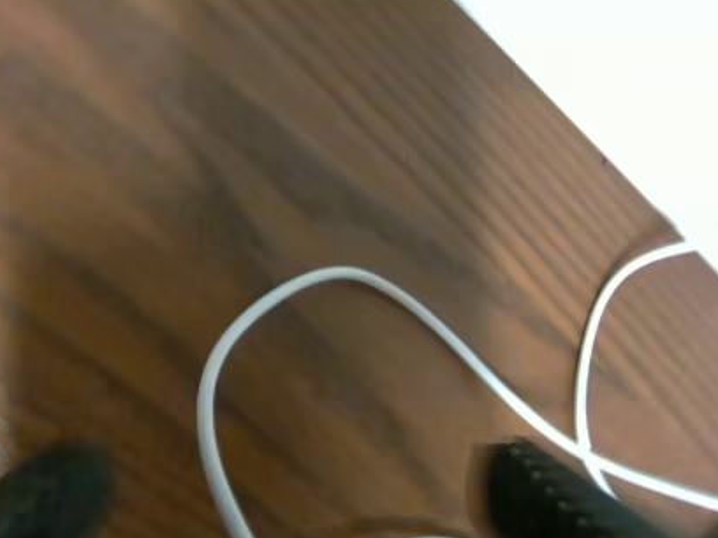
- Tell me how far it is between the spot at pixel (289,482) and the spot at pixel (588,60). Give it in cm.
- Straight line: 15.2 cm.
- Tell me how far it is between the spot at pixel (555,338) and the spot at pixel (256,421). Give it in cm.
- Straight line: 10.2 cm.
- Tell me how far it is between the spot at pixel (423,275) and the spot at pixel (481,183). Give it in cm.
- Straight line: 3.8 cm.
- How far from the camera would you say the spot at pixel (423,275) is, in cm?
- Depth: 17.0 cm.
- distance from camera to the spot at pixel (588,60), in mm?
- It's 182 mm away.
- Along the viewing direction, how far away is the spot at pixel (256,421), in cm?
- I'd estimate 14.1 cm.
